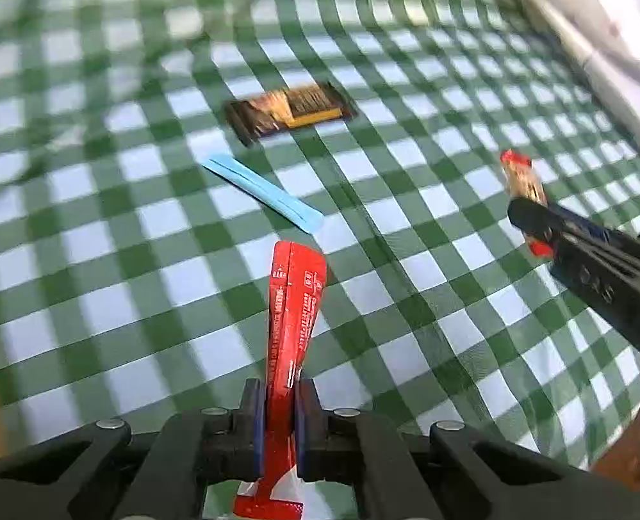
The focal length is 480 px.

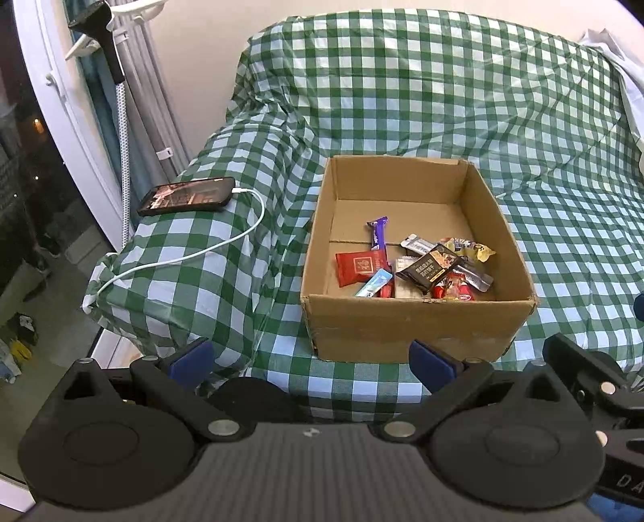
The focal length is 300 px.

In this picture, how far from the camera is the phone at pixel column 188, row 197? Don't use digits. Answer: Forty-three centimetres
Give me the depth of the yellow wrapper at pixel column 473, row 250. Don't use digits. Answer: Forty-one centimetres
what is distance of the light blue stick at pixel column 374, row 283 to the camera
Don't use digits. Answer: Forty-three centimetres
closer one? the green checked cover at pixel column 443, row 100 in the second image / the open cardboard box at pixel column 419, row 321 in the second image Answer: The open cardboard box
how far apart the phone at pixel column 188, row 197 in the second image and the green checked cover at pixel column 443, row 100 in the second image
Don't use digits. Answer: Sixty-six centimetres
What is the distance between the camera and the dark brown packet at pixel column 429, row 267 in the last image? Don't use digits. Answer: Forty centimetres
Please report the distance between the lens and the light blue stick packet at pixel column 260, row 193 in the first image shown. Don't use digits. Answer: Thirty-eight centimetres
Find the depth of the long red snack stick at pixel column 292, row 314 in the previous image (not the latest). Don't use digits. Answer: Sixteen centimetres
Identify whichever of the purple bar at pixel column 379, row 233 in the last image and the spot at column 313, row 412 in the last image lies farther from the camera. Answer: The purple bar at pixel column 379, row 233 in the last image
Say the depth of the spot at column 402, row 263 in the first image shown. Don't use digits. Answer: Thirty-eight centimetres
